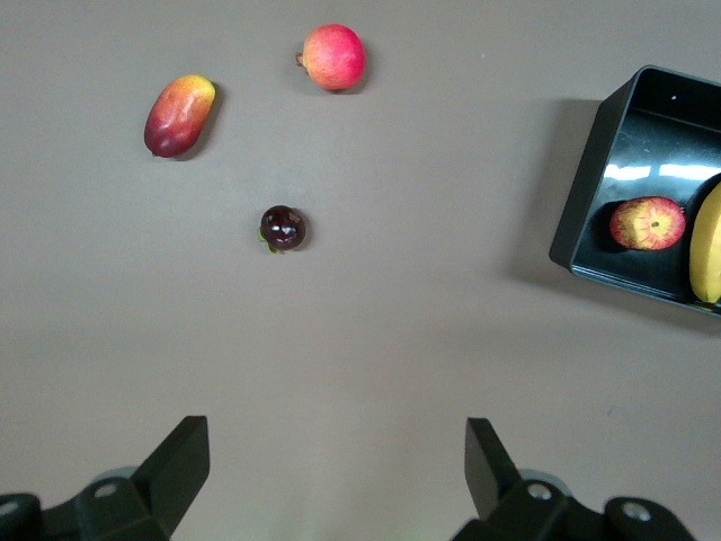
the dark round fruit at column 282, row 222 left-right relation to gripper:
Left.
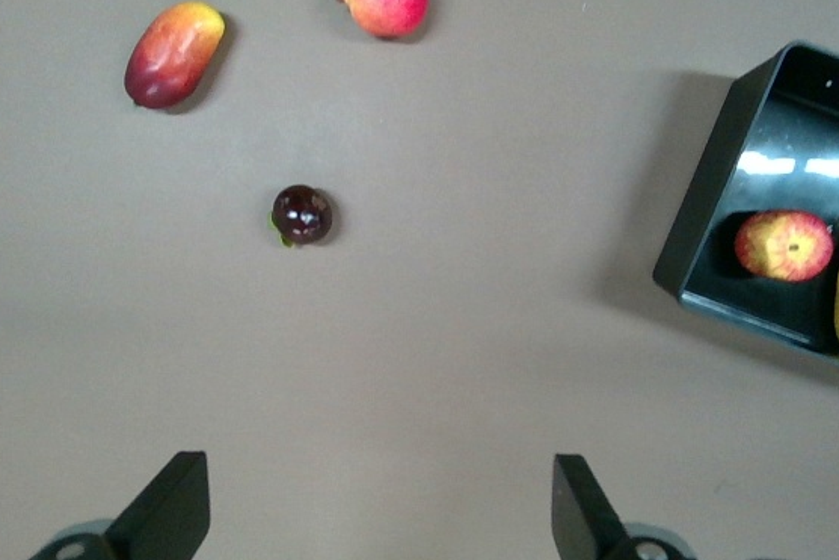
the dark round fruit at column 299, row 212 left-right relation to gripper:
Left.
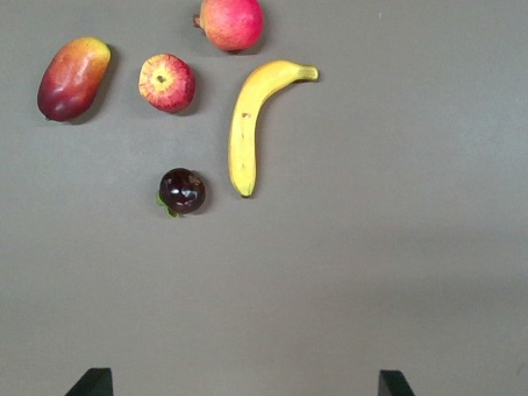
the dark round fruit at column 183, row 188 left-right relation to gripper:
Left.
